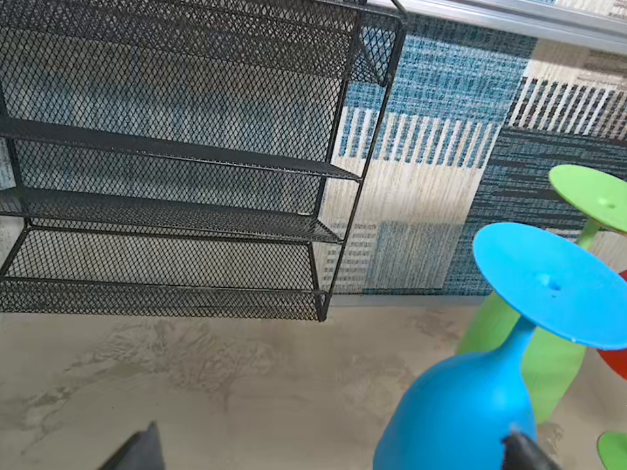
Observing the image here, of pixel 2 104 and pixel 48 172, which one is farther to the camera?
pixel 48 172

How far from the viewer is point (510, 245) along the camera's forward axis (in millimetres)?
208

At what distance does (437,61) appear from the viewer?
1.590ft

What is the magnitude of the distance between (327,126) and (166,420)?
33.5 cm

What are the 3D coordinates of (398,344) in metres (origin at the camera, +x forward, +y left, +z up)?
(0.572, -0.111, -0.131)

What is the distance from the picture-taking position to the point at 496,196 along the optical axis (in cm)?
61.1

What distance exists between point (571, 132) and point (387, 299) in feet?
1.089

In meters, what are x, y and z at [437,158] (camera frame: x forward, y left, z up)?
(0.561, -0.161, 0.094)

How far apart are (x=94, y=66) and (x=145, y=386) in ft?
1.007

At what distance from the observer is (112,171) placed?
0.489 meters

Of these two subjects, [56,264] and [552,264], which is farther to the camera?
[56,264]

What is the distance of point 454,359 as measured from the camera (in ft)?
0.818

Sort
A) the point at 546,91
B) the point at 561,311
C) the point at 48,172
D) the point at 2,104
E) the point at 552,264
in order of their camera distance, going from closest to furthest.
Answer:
the point at 561,311, the point at 552,264, the point at 2,104, the point at 48,172, the point at 546,91

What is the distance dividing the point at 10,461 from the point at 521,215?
651 mm

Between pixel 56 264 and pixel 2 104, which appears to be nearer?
pixel 2 104

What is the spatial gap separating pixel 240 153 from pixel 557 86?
1.312ft

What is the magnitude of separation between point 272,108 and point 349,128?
9.6 cm

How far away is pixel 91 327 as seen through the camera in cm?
51.8

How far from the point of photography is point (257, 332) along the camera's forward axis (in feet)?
1.807

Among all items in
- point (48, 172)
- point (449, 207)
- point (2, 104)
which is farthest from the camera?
point (449, 207)

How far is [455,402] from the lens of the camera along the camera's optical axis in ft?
0.757

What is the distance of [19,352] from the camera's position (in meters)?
0.480

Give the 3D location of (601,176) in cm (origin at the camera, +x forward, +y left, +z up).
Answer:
(29.5, -20.1, 3.9)
